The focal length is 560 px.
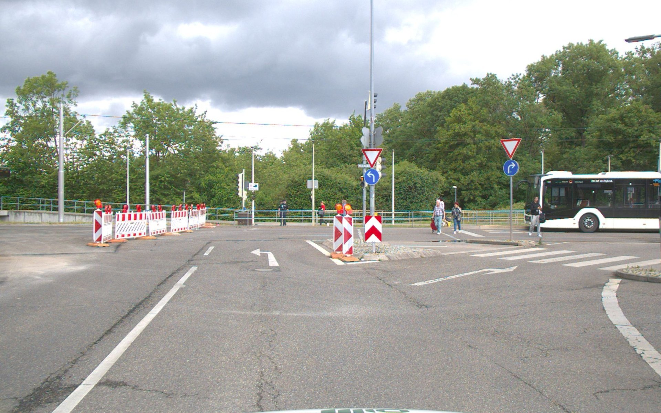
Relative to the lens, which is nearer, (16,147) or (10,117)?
(10,117)

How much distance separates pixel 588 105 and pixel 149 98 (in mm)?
54575

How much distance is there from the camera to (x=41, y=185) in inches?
1937

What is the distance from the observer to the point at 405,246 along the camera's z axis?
19.8 m

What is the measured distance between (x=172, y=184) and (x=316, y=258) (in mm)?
37850

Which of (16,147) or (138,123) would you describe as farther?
(16,147)

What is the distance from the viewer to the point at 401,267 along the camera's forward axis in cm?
1420

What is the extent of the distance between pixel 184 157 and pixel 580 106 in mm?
51978

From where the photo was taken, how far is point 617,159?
53038mm

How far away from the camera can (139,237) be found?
74.1 feet

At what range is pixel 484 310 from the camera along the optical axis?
853cm

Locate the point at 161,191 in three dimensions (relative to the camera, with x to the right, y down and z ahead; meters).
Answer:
(-15.50, -1.02, 49.45)

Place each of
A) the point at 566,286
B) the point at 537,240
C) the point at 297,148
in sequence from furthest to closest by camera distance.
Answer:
the point at 297,148 → the point at 537,240 → the point at 566,286

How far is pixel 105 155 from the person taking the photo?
164 feet

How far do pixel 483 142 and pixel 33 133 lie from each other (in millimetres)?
50261

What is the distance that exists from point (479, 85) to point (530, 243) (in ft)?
202

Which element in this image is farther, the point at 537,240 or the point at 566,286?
the point at 537,240

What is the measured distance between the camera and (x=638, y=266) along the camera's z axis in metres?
13.7

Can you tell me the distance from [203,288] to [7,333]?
13.1ft

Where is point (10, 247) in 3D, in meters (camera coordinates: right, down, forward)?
(-11.24, 1.46, 19.23)

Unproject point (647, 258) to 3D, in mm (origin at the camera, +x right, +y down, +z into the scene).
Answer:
(9269, 1586, 16542)

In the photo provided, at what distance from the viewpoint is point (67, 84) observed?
50.1 m

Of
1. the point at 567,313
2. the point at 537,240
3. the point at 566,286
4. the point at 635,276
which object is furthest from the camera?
the point at 537,240
